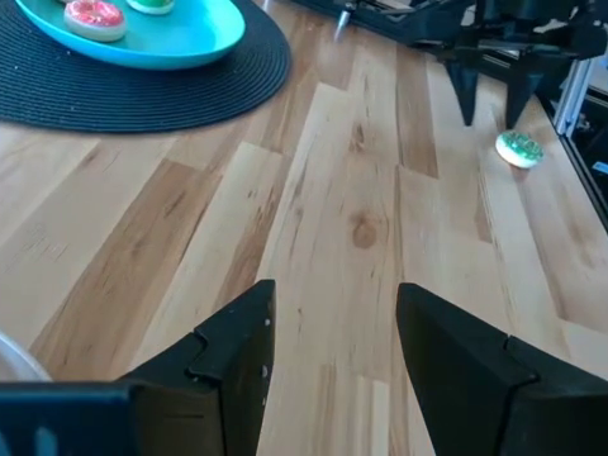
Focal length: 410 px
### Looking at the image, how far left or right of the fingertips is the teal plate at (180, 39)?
13.9 cm left

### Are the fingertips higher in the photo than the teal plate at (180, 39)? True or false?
False

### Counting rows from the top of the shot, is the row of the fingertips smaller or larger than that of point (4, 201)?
Larger

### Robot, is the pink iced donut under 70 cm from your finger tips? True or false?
True

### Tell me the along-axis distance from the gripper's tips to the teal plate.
About 34.8 cm

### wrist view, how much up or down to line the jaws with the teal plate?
9.6 cm up

